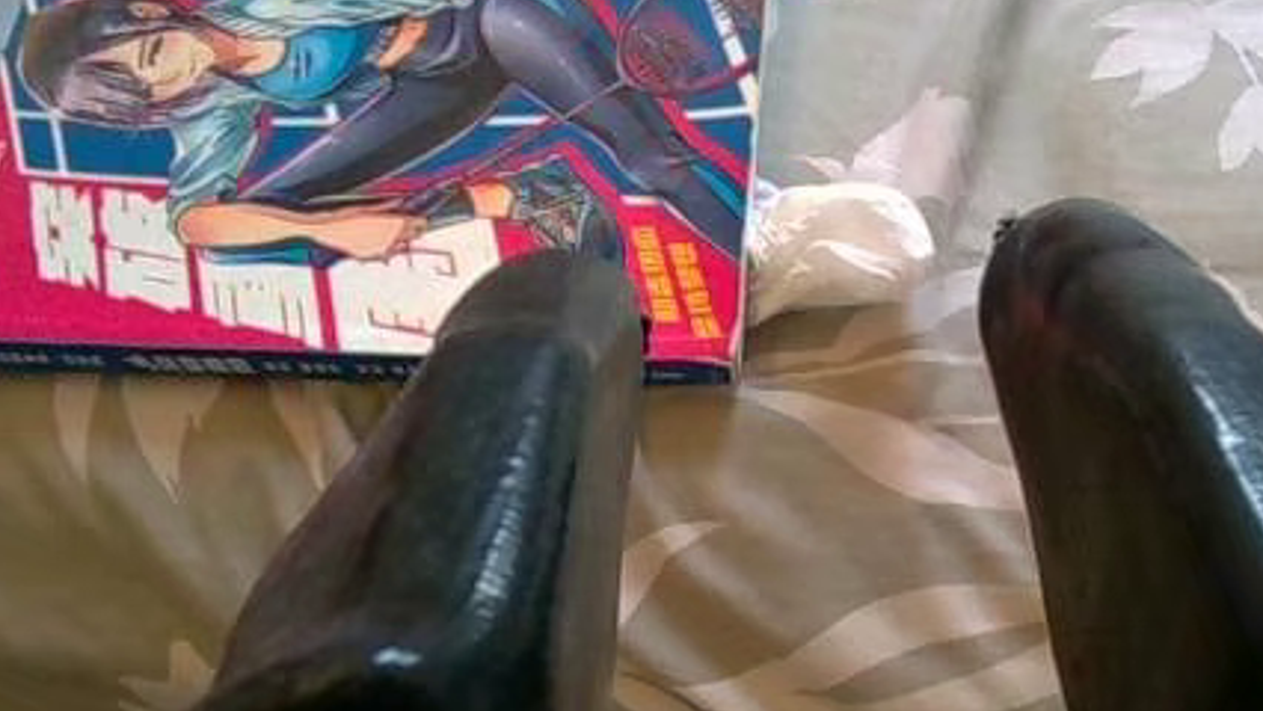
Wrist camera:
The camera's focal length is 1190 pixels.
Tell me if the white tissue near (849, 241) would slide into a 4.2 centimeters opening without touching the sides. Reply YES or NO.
YES.

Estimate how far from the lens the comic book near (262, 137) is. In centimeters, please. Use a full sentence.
The comic book near (262, 137) has a depth from the camera of 31.3 centimeters.

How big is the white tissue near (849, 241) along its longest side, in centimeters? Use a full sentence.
The longest measurement of the white tissue near (849, 241) is around 4.3 centimeters.

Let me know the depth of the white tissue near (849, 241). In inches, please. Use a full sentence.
The white tissue near (849, 241) is at a depth of 11.1 inches.

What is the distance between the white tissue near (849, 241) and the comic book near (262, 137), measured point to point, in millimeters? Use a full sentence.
The vector from the white tissue near (849, 241) to the comic book near (262, 137) has a length of 160 millimeters.

